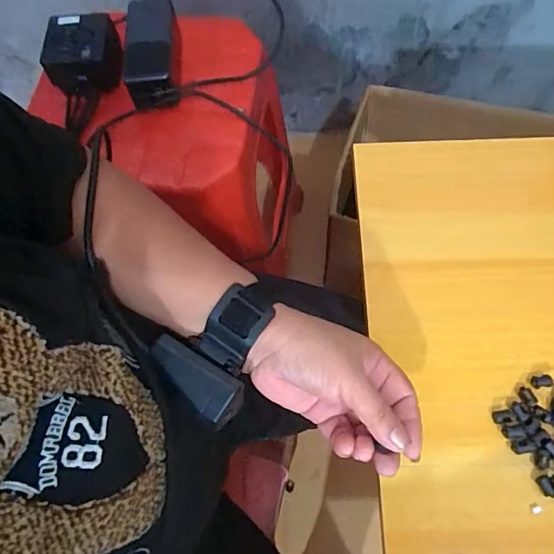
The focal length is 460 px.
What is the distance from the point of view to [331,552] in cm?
74.3

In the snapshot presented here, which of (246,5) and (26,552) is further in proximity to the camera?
(246,5)

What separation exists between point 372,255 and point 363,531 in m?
0.549

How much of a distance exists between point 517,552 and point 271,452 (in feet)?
1.600

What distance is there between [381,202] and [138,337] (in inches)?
9.84

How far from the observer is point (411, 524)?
0.326 metres

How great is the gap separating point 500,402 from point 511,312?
0.079 meters

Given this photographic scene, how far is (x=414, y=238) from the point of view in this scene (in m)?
0.410

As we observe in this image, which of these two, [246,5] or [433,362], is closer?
[433,362]

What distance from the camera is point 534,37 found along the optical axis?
836 mm

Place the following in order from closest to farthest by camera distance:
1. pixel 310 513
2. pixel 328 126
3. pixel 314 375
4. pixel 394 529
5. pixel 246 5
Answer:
pixel 314 375 < pixel 394 529 < pixel 246 5 < pixel 310 513 < pixel 328 126

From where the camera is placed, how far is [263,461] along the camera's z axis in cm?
75.9

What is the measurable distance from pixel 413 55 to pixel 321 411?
0.805 metres

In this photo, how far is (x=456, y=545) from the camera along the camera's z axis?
32.2 cm

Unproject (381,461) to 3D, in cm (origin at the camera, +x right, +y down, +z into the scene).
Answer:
(7.0, 12.3, 30.6)

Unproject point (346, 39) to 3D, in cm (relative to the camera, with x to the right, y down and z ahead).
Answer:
(13.5, -45.6, 86.8)

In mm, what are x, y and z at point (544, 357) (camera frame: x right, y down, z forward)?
(216, 64, 365)

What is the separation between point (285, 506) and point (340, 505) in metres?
0.094

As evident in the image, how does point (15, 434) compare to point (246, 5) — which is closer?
point (15, 434)

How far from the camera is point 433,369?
36.8cm

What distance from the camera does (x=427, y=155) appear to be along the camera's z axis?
0.441 metres

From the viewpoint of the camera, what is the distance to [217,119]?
0.534 m

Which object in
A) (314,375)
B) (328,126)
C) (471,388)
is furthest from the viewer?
(328,126)
